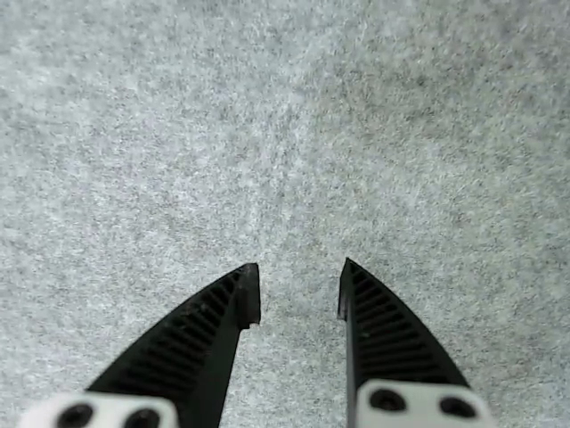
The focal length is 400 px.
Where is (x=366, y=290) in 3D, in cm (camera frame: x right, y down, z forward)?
(2.6, 2.3, 11.5)

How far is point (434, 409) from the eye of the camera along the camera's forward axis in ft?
0.227

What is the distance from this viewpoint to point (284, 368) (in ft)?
0.793

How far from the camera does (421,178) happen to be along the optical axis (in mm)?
190

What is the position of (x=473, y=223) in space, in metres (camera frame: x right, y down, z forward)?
(0.098, 0.007, 0.200)

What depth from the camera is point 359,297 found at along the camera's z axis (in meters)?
0.108

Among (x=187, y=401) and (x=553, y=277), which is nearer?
(x=187, y=401)

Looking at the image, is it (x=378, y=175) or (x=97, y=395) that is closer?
(x=97, y=395)

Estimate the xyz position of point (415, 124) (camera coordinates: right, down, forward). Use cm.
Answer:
(6.3, -3.8, 17.9)

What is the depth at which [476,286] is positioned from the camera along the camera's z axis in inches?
8.51

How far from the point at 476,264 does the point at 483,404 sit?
15.5cm

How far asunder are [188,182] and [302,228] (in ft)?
0.197

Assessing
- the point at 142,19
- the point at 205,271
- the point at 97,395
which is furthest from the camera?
the point at 205,271

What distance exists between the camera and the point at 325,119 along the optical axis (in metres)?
0.178

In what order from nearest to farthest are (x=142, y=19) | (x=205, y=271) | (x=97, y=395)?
1. (x=97, y=395)
2. (x=142, y=19)
3. (x=205, y=271)

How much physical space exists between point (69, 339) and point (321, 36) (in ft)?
0.691

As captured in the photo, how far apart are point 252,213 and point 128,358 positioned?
0.380 feet

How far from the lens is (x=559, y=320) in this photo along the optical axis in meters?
0.225

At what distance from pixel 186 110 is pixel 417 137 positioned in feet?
0.338

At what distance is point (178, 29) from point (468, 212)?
0.155 metres

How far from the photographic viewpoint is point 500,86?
0.172 meters

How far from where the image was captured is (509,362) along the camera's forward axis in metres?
0.238
